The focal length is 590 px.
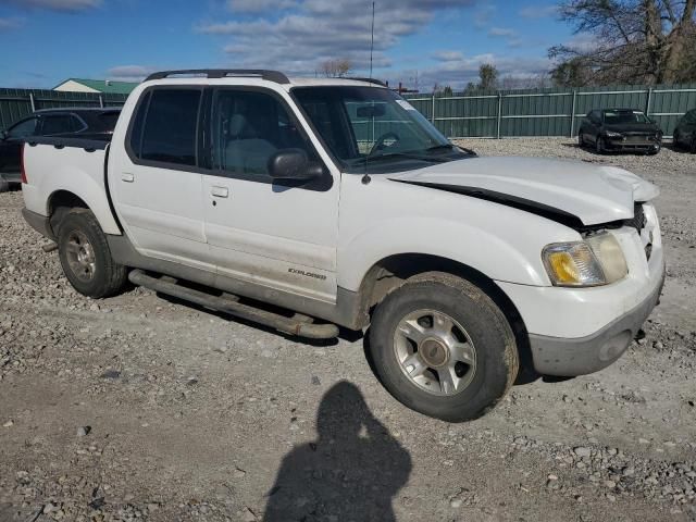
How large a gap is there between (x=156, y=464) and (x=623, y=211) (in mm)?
2954

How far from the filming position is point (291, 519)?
9.23ft

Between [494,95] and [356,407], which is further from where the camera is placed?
[494,95]

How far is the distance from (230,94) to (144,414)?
7.69 feet

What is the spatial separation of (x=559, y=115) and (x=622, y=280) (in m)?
27.4

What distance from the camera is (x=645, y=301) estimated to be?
11.2 feet

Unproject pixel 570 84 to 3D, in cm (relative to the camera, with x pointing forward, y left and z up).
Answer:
(4003, -1509, 1199)

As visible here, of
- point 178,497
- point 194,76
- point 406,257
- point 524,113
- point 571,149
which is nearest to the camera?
point 178,497

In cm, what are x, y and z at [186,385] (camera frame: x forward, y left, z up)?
(412, 113, -87)

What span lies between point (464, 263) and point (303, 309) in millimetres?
1336

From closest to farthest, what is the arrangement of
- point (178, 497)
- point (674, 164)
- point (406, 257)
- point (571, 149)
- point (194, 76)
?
point (178, 497), point (406, 257), point (194, 76), point (674, 164), point (571, 149)

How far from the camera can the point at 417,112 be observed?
498 cm

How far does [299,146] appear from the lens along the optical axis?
3998 millimetres

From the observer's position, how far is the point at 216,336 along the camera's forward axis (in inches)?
195

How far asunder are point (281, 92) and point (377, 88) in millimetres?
1059

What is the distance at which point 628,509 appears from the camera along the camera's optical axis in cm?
282

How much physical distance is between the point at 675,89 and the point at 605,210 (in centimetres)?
2690

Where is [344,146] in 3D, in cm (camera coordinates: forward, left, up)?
(403, 3, 78)

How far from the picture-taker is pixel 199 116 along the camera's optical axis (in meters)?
4.53

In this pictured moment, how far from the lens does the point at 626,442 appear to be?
337 cm

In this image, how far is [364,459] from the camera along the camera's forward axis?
3266 mm

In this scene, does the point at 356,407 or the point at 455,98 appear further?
the point at 455,98

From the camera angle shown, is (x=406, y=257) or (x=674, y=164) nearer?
(x=406, y=257)
